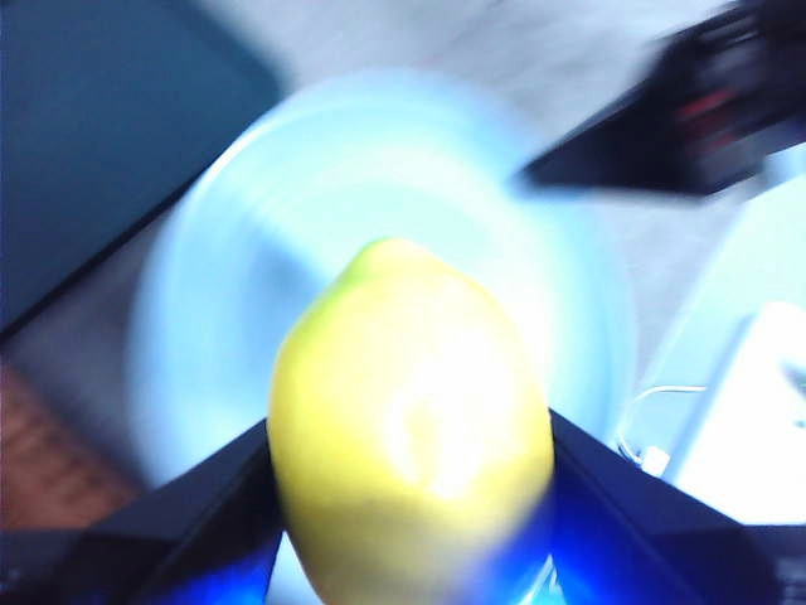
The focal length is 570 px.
Prompt: Find: distance between gripper tips and the lemon at (412,454).
Response: About 0.046 metres

